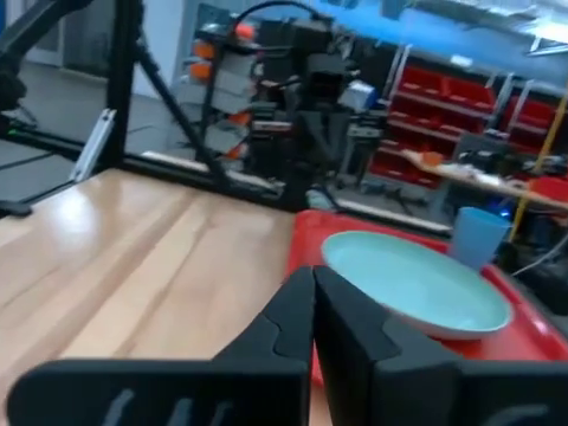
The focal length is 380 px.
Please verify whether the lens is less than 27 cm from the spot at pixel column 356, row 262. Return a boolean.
false
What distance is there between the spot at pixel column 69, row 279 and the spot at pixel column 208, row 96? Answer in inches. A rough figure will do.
104
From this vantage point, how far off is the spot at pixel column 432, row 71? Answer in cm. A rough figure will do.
392
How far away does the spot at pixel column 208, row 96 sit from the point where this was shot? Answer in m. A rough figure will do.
2.83
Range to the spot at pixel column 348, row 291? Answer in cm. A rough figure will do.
9
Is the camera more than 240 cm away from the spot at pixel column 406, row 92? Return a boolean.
true
